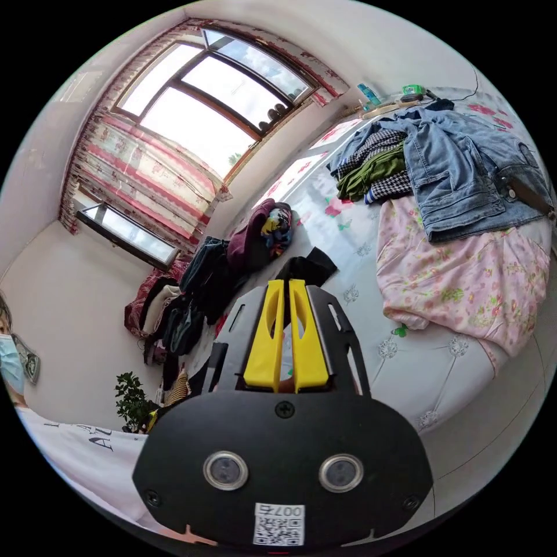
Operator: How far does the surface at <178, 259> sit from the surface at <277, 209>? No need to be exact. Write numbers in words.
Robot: One hundred ninety-three centimetres
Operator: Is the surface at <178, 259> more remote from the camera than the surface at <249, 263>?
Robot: Yes
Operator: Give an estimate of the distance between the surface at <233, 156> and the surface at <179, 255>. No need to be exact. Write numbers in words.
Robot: One hundred fifty-four centimetres
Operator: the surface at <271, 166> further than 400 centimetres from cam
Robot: No
